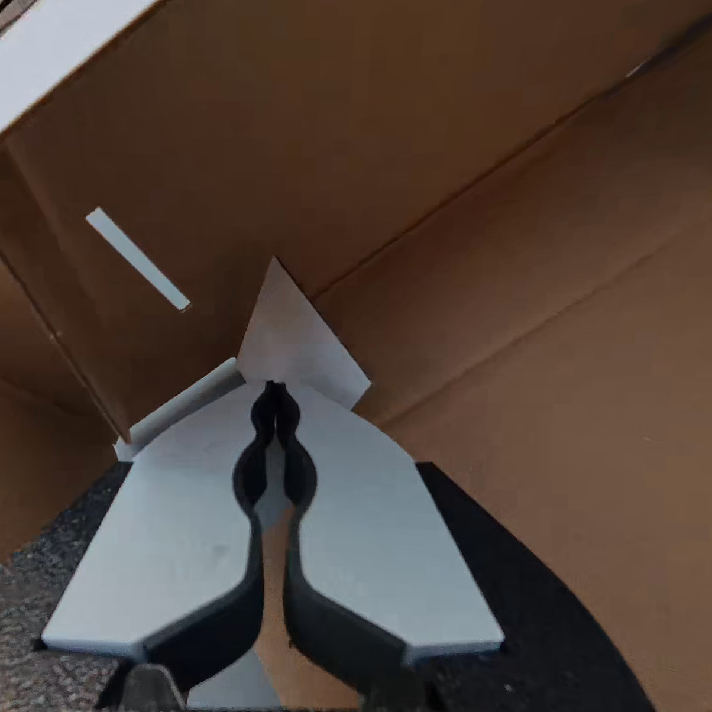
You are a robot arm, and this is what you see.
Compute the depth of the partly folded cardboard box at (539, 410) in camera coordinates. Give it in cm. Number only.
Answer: 14.9
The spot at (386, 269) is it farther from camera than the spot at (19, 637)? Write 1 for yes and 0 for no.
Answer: 1
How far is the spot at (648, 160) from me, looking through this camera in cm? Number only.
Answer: 16.7
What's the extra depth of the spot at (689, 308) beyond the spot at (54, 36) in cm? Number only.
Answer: 7.8
